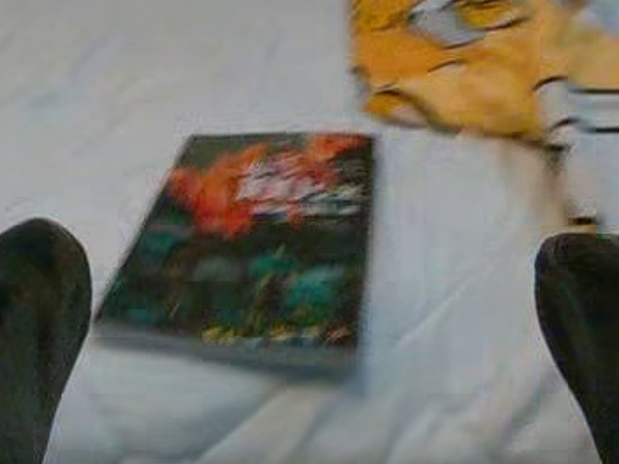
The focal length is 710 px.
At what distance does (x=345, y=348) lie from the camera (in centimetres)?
34.5

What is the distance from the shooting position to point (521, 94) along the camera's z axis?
1.669 feet

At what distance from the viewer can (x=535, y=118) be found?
0.493 m

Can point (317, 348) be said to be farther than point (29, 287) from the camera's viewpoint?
Yes

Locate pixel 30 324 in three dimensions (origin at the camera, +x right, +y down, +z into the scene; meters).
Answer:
(-0.031, 0.010, 0.078)

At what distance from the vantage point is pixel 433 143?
512 millimetres

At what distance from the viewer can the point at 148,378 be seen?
1.146ft

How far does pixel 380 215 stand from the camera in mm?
440

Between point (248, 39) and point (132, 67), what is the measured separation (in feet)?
0.418

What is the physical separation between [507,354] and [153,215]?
0.710 ft

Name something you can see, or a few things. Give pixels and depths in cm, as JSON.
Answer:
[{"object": "book", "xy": [248, 236], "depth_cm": 41.2}]

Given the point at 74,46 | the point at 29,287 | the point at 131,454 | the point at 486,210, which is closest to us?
the point at 29,287

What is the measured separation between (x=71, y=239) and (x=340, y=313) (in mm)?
269

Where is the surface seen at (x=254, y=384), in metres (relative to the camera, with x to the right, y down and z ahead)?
(-0.027, 0.074, 0.351)

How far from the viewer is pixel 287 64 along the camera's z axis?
655 mm

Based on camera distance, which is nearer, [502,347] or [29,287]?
[29,287]

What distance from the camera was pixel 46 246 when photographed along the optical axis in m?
0.090

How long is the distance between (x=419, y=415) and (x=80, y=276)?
0.279 m
